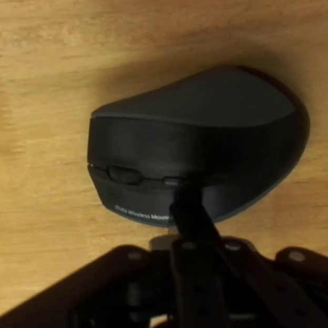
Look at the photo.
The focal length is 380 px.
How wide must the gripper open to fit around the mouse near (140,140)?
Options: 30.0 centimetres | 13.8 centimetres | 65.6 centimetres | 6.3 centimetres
6.3 centimetres
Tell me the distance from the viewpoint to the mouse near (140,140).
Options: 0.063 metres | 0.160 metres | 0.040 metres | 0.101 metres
0.160 metres
